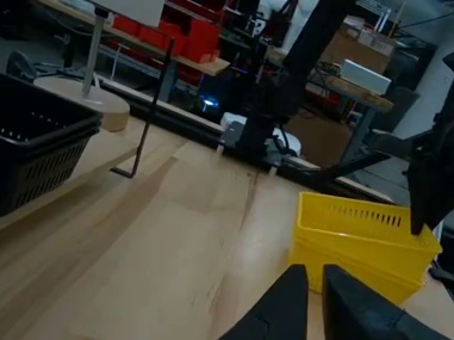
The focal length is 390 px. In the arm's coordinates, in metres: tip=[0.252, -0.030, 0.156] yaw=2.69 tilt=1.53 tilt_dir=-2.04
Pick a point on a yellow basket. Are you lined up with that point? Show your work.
Yellow basket: at (375, 248)
Going straight down, the gripper lands: below the image
Gap right in the image ~ 0.130 m
Gap up in the image ~ 0.273 m
Image right, in the arm's axes = (cos(yaw), sin(yaw)) = (cos(2.69), sin(2.69)) = (-0.900, 0.436)
Image up, in the arm's axes = (-sin(yaw), cos(yaw)) = (-0.436, -0.900)
Move = gap right * image right + gap up * image up = 0.130 * (-0.900, 0.436) + 0.273 * (-0.436, -0.900) = (-0.236, -0.189) m
Target = tip + move = (0.252, -0.030) + (-0.236, -0.189) = (0.016, -0.219) m
Length of the move = sqrt((-0.236)**2 + (-0.189)**2) = 0.302 m
Lined up (within 0.02 m)? 0.302 >= 0.02, so no
